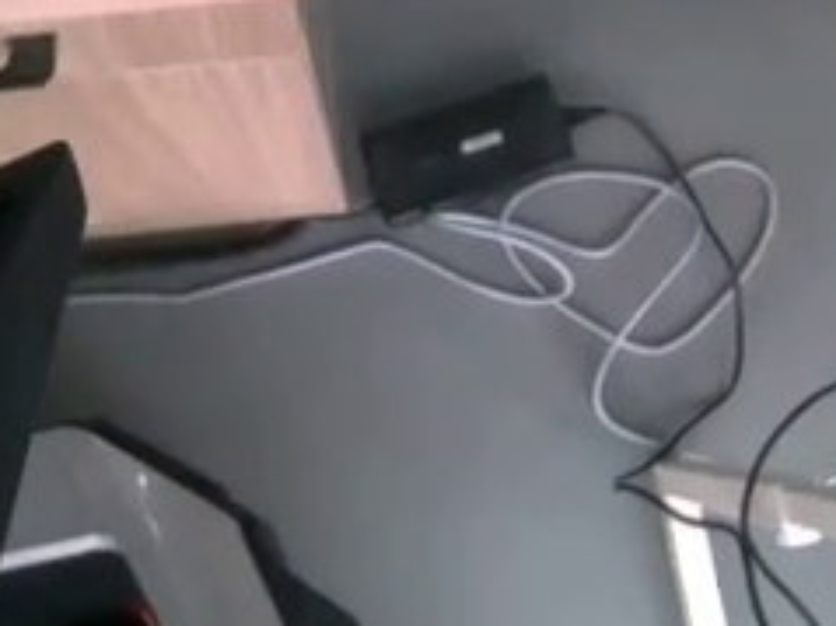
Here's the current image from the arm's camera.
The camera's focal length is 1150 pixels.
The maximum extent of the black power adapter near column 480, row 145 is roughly 0.7 ft.
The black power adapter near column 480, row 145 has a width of 0.3 ft.
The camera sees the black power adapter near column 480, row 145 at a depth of 4.0 ft.
